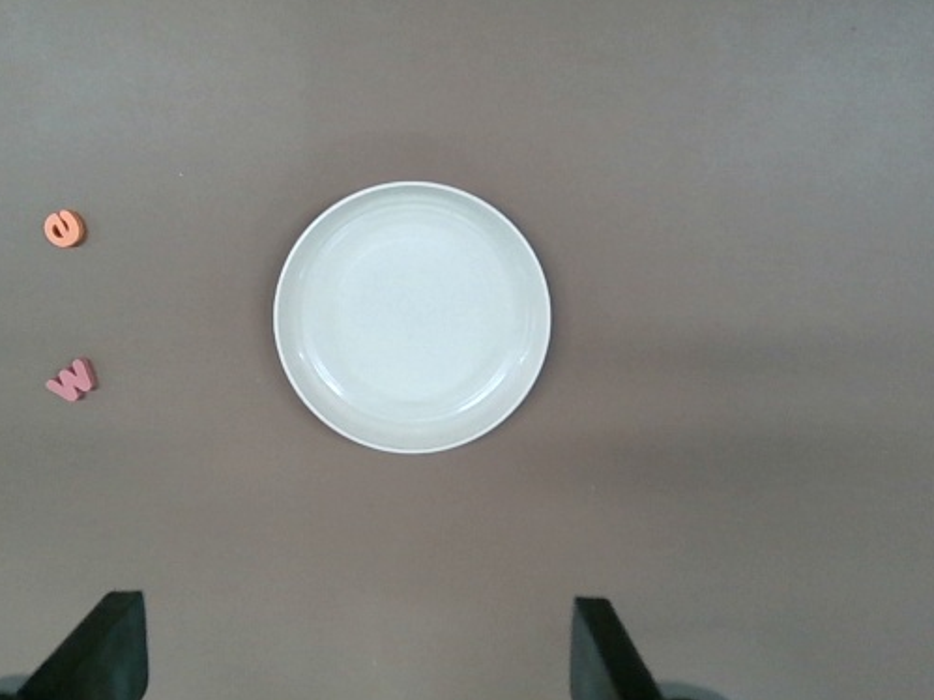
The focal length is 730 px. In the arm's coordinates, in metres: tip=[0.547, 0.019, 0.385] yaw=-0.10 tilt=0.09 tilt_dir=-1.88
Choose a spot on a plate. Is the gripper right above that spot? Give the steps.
Plate: pixel (410, 294)
Spot straight below the gripper: (402, 324)
Gap right in the picture: about 0.007 m
Gap up in the picture: about 0.023 m
Picture right, in the arm's axes = (cos(yaw), sin(yaw)) = (cos(-0.10), sin(-0.10)) = (0.995, -0.100)
Picture up, in the arm's axes = (-sin(yaw), cos(yaw)) = (0.100, 0.995)
Move = gap right * picture right + gap up * picture up = 0.007 * (0.995, -0.100) + 0.023 * (0.100, 0.995) = (0.009, 0.022) m
New position = tip + move = (0.547, 0.019) + (0.009, 0.022) = (0.556, 0.041) m
Distance to move = sqrt(0.009^2 + 0.022^2) = 0.024 m
Lined up (within 0.02 m)? 0.024 >= 0.02, so no
